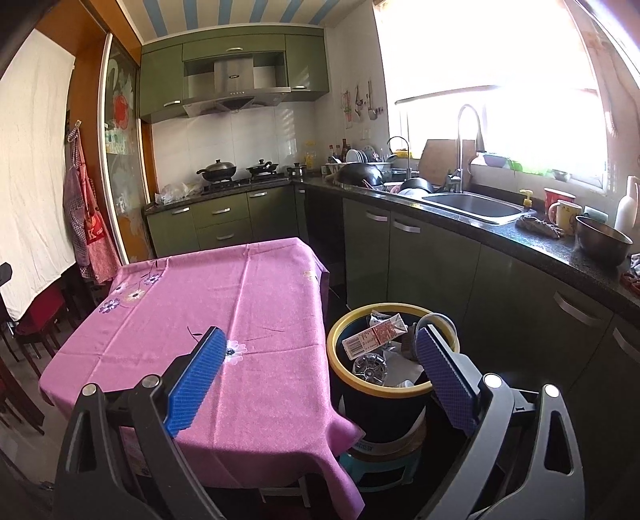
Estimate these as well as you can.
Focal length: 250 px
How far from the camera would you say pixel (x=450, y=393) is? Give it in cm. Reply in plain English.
Approximately 7.5 centimeters.
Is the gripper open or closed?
It is open.
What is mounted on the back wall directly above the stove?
It is a metal range hood.
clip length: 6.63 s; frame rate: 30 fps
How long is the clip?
6.63 s
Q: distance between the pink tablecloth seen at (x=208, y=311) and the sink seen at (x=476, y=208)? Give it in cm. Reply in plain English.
Around 105.6 centimeters, point to point.
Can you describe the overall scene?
This is a kitchen with green cabinets and a dark countertop running along two walls, with a bright window on the right. A table with a pink cloth stands on the left, and an open bin holding rubbish is in the middle. Black gripper parts with blue pads are visible at the bottom.
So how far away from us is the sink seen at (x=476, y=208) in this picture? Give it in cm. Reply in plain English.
The sink seen at (x=476, y=208) sits about 89.1 centimeters away.
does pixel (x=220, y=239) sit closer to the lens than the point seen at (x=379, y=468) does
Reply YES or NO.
NO
